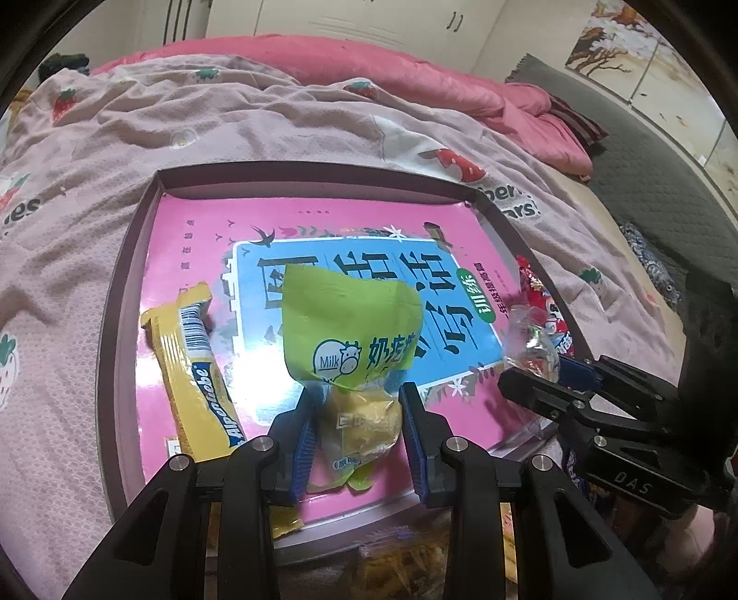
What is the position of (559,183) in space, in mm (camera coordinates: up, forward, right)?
(266, 425, 394)

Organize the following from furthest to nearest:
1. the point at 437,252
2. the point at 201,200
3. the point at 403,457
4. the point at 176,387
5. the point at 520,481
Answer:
the point at 437,252 → the point at 201,200 → the point at 403,457 → the point at 176,387 → the point at 520,481

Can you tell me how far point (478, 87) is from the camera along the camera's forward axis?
2.084 feet

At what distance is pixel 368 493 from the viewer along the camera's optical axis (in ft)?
0.366

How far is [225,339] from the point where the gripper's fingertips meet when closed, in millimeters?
73

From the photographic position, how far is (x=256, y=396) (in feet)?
0.400

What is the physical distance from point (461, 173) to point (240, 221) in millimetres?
262

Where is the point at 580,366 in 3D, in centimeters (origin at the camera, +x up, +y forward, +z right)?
(-3.3, 14.5, 14.3)

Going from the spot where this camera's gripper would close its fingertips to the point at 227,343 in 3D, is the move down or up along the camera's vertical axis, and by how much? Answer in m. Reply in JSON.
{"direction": "up", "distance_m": 0.021}

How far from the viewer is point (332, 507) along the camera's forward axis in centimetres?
10.4

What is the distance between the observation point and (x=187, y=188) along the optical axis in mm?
163

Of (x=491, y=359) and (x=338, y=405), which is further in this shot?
(x=491, y=359)

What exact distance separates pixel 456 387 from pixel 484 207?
0.659 ft

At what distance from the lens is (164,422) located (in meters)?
0.098

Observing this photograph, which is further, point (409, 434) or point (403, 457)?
point (403, 457)

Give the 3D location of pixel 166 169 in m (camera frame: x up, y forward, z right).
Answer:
(0.103, 0.145, -0.138)

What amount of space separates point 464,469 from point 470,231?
0.771 feet

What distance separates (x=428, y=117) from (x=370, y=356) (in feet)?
1.571

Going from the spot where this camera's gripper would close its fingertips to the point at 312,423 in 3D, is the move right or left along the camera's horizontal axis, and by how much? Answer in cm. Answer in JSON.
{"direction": "left", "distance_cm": 1.8}

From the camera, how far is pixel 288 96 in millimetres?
310

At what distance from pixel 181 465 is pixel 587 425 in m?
0.158

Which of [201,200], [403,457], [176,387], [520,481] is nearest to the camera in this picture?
[520,481]

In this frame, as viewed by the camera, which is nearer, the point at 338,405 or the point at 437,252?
the point at 338,405

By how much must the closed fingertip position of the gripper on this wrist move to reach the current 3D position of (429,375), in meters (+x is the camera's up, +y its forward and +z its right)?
(0.001, 0.025, 0.037)

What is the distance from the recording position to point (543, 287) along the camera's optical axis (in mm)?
178

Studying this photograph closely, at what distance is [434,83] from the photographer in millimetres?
525

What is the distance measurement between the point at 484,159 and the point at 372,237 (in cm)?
32.8
